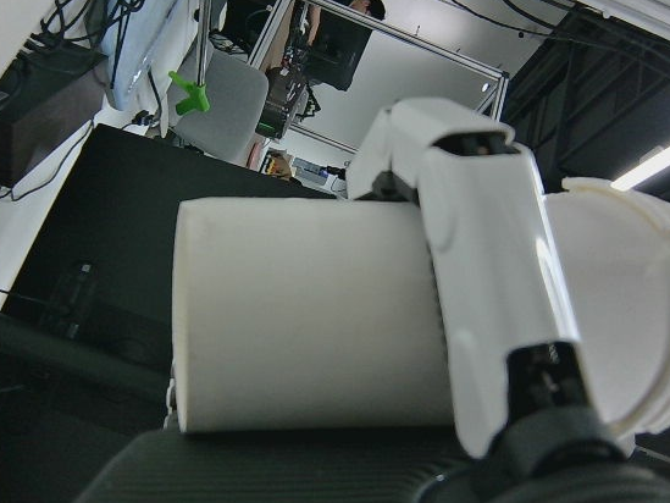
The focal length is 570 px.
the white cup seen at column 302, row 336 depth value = 9.9 cm.
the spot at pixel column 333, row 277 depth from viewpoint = 10.2 cm.
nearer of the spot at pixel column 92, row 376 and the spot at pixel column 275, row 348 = The spot at pixel column 275, row 348.
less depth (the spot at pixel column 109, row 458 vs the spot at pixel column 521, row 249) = The spot at pixel column 521, row 249.
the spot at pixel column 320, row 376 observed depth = 10.0 cm.
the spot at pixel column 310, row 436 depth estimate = 10.4 cm.
